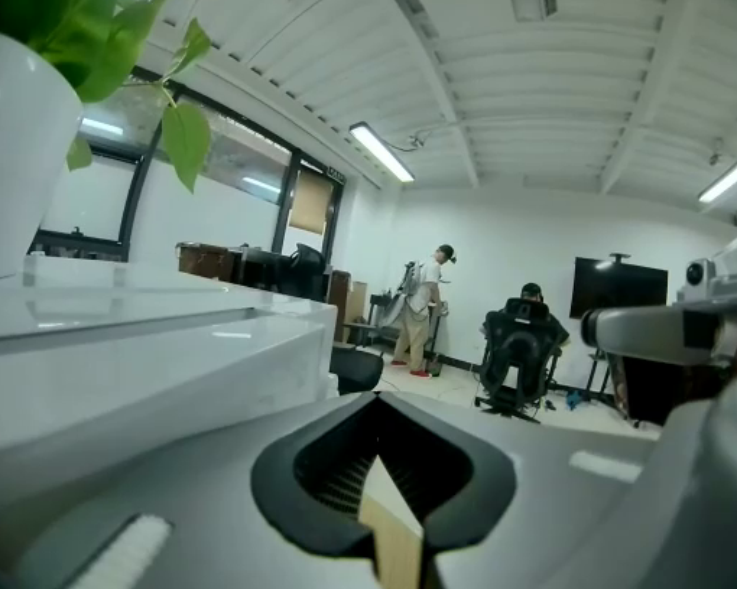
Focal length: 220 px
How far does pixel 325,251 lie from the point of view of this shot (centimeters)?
Somewhere near 334.0 centimeters.
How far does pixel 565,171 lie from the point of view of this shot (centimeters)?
Somewhere near 199.2 centimeters.
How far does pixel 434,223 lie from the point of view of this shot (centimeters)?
Somewhere near 317.5 centimeters.
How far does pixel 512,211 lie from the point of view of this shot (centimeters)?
Somewhere near 253.4 centimeters.
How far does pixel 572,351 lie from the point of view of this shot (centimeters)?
Somewhere near 204.3 centimeters.
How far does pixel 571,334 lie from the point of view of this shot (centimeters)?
Somewhere near 207.3 centimeters.
